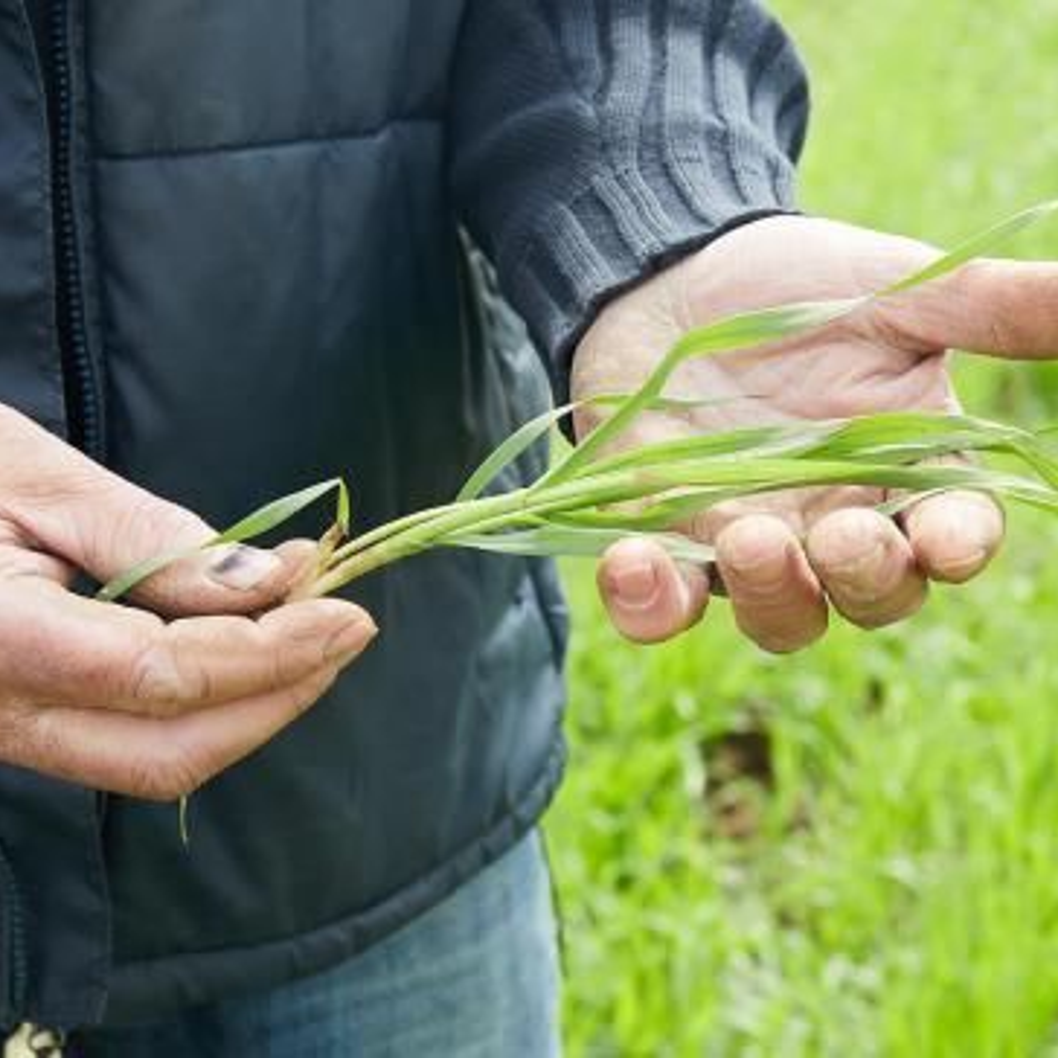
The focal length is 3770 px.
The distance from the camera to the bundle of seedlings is 85.6 cm.
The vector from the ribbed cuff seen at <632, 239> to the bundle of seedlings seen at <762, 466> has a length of 8.6 cm.
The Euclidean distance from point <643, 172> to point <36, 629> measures 21.1 cm.
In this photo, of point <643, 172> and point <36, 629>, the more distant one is point <643, 172>.
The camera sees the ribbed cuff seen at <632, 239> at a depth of 91.4 cm.
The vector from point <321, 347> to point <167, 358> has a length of 4.3 cm.
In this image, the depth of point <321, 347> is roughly 90.7 cm.
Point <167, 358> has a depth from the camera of 88.0 cm.
